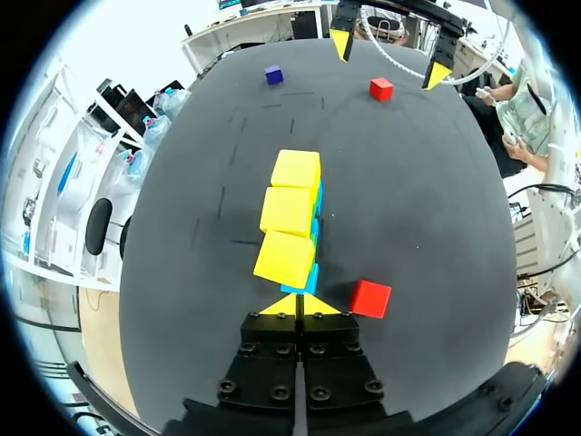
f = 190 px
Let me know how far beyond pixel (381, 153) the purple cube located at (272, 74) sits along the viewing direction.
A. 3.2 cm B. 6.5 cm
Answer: B. 6.5 cm
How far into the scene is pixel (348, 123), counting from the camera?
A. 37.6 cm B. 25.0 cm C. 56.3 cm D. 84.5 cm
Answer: B. 25.0 cm
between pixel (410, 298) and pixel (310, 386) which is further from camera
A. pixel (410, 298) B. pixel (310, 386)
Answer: A. pixel (410, 298)
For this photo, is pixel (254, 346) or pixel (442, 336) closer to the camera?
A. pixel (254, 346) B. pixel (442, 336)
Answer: A. pixel (254, 346)
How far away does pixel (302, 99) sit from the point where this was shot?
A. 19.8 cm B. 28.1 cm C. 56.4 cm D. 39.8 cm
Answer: B. 28.1 cm
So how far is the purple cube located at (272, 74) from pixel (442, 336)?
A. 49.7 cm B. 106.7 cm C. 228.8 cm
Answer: A. 49.7 cm
